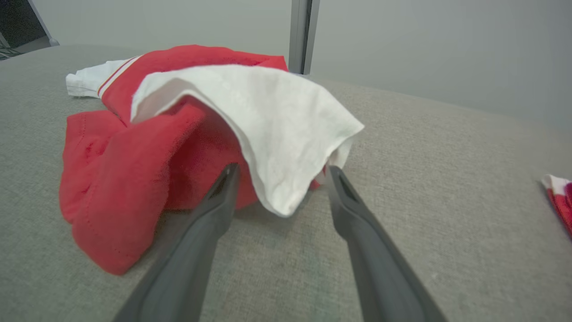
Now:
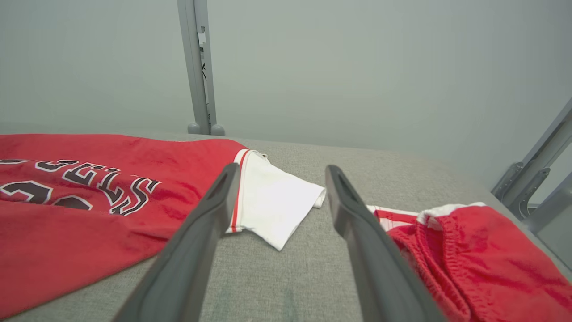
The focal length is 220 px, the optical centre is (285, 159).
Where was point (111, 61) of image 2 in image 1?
out of view
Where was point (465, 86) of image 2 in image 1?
out of view
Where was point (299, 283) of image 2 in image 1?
[483, 247]
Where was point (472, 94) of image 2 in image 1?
out of view
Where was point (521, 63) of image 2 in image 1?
out of view
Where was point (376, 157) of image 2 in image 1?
[531, 126]
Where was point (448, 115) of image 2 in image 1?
out of view
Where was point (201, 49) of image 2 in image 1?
out of view
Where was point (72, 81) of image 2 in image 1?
[179, 16]
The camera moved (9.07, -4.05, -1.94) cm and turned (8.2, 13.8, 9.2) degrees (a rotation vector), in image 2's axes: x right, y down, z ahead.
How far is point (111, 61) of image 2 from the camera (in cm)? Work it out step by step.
Match in image 1: out of view, so can't triangulate
Estimated depth ≈ 55.4 cm
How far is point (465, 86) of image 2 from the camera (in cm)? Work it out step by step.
Match in image 1: out of view, so can't triangulate
Estimated depth ≈ 57.0 cm
